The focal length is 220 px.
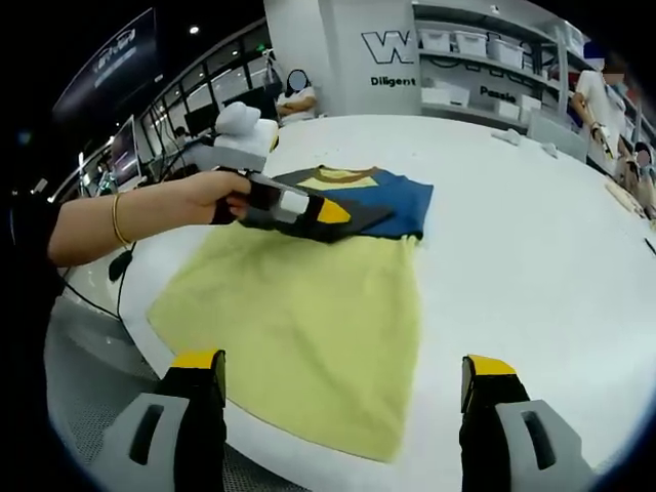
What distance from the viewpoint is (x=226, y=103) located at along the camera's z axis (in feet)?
8.994

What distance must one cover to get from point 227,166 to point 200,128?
2.948 metres

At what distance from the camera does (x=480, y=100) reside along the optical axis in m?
1.595

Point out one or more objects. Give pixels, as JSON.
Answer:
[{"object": "round white table", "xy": [533, 256]}]

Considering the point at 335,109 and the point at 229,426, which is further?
the point at 335,109

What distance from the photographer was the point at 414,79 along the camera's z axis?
1.738m

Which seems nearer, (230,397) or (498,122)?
(230,397)

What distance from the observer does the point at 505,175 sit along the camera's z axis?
35.8 cm

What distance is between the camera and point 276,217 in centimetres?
23.5

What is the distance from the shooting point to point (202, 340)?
0.198 m

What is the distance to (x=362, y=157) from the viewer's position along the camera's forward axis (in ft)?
1.562

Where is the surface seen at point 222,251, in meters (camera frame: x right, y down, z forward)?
(-0.180, -0.007, 0.301)

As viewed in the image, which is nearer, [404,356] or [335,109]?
[404,356]

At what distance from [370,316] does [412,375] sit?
0.069 meters

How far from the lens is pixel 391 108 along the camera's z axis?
6.866ft

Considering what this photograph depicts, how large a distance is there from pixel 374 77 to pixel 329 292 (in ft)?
8.962

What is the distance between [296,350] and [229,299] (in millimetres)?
112

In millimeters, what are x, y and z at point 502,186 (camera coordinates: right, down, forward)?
(332, -142, 329)
